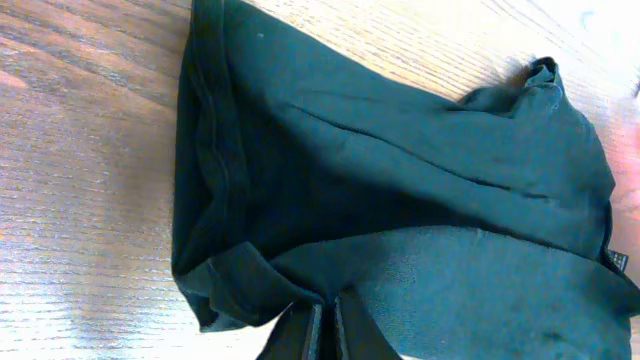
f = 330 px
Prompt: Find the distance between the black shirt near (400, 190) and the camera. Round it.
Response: 10 in

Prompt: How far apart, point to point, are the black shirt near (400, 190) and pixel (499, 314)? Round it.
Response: 6 in

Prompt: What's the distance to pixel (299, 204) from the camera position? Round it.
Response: 8 in

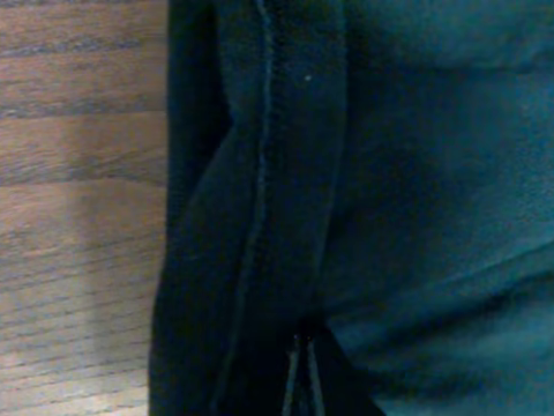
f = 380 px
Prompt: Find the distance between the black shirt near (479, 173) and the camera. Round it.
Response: 4 in

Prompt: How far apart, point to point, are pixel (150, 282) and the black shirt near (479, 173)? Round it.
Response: 3 in

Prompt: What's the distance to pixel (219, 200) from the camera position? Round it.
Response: 4 in

